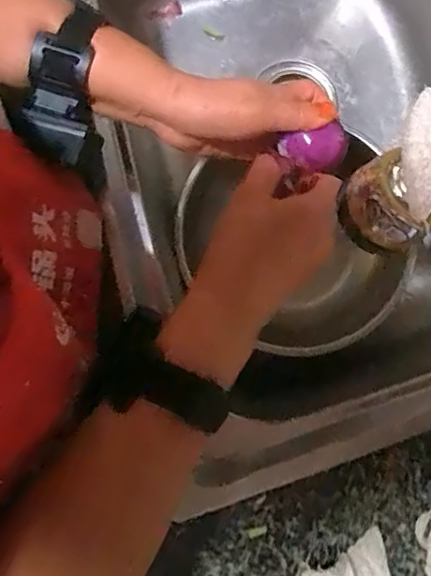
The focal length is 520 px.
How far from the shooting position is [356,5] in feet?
1.939

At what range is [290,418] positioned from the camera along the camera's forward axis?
438 millimetres

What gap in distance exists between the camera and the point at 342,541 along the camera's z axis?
417 millimetres

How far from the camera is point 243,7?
0.616m

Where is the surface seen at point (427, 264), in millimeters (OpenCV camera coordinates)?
(248, -32, 588)

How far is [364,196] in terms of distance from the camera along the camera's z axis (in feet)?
0.834

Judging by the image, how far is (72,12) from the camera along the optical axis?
0.326m

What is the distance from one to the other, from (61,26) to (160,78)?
6.9 cm

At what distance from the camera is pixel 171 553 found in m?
0.431

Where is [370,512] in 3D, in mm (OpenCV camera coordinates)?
(118, 154, 419)

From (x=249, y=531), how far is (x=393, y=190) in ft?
0.931

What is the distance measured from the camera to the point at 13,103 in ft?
1.119

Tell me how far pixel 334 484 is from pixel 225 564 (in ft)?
0.301

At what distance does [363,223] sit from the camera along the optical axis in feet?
0.858

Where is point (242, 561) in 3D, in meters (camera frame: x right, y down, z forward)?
(0.025, 0.180, 0.427)
